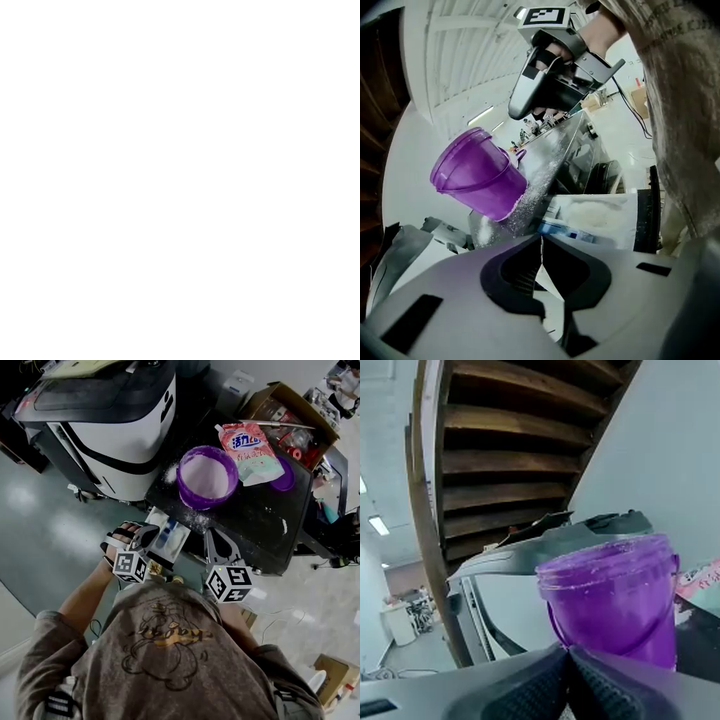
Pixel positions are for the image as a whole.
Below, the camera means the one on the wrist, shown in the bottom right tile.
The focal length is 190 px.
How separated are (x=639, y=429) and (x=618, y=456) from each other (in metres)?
0.269

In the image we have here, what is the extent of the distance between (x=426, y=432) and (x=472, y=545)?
980 millimetres

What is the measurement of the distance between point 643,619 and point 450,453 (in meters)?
1.353

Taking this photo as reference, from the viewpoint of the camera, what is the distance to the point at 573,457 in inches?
68.97

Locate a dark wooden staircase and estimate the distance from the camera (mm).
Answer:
(536, 382), 1015 mm

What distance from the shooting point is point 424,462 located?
146.6 cm

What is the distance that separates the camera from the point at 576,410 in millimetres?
1305

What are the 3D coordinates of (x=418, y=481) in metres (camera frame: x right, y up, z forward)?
(-0.989, 0.471, 1.479)

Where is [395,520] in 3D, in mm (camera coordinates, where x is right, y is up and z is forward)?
(-3300, 469, 4067)

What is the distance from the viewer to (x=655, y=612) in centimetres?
15.9

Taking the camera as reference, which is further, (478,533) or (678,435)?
(478,533)

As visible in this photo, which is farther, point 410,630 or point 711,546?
point 410,630

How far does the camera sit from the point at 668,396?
1.025m

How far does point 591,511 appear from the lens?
178.1 centimetres

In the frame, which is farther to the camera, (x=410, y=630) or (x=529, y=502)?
(x=410, y=630)

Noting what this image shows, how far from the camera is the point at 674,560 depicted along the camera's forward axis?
17.3 centimetres

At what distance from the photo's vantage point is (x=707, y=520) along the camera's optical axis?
1.014 metres

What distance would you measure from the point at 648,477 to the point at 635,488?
13.8 centimetres
